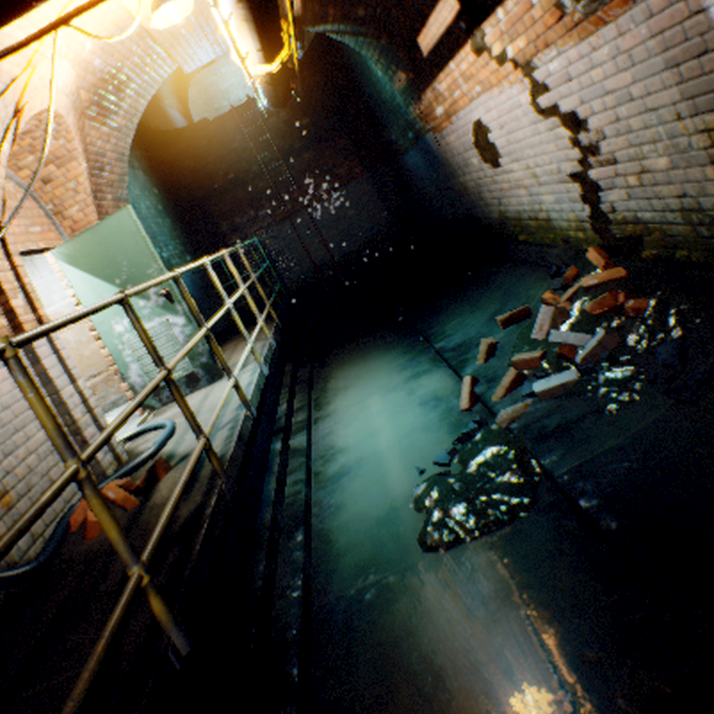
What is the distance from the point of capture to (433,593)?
333cm

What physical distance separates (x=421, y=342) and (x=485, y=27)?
3.94 m

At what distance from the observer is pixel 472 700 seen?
2.65 metres

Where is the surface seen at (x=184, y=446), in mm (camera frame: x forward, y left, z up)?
(4449, 1370, -679)

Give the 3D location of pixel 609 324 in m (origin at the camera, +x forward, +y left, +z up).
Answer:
(4.46, -1.84, 0.27)

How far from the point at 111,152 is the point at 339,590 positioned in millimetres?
6153

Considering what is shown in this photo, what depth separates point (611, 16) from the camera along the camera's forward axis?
3.16 metres

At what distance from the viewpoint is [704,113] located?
2997mm

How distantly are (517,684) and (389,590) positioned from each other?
100cm

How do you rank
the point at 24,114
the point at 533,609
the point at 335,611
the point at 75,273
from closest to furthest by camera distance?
the point at 533,609
the point at 335,611
the point at 24,114
the point at 75,273

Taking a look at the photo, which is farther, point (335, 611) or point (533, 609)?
point (335, 611)

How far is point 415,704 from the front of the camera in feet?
9.04

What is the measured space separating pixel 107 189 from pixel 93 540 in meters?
5.21

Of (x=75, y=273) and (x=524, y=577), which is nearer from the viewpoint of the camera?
(x=524, y=577)

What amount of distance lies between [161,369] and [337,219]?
9.94m

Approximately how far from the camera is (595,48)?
11.4 ft

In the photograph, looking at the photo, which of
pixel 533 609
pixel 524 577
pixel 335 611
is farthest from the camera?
pixel 335 611

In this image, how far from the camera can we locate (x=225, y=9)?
3.74 m

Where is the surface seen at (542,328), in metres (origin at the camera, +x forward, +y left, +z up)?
(5.12, -1.56, 0.28)

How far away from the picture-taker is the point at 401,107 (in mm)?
8738

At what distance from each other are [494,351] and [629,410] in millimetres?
1921

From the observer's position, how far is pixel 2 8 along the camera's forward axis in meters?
2.23

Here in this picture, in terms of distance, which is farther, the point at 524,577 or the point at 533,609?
the point at 524,577
